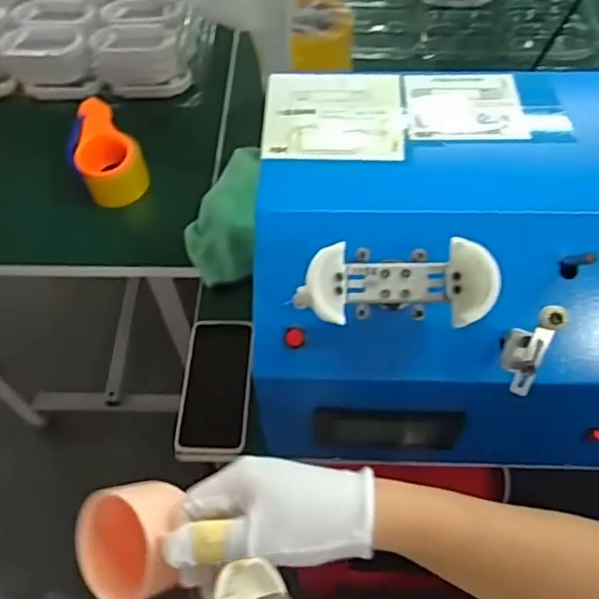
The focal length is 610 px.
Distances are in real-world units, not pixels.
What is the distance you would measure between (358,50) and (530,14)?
330 millimetres

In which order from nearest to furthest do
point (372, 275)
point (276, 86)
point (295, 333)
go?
point (372, 275) → point (295, 333) → point (276, 86)

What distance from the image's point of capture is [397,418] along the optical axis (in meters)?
0.582

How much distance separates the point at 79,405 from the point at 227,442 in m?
0.777

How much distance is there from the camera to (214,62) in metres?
1.077

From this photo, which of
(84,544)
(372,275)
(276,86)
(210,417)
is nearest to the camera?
(84,544)

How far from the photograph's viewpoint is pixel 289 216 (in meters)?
0.545

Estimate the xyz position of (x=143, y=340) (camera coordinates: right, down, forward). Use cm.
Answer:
(-35.6, 9.5, 138.9)

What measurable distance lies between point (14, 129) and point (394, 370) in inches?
32.83

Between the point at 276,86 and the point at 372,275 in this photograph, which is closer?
the point at 372,275

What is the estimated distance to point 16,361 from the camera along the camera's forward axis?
69.70 inches

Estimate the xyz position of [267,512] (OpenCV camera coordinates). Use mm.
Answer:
(-18, 118, 337)

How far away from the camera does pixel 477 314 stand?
1.357 feet

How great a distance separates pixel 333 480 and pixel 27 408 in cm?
122.9

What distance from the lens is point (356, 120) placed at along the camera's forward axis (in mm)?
562

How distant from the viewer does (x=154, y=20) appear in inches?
39.24

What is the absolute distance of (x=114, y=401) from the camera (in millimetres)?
1343

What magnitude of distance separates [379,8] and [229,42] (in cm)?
29.1

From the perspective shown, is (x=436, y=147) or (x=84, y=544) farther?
(x=436, y=147)

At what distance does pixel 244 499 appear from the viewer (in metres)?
0.351

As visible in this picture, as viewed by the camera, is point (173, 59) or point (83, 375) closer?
point (173, 59)

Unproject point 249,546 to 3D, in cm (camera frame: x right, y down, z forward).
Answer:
(-2.8, 13.6, 33.3)
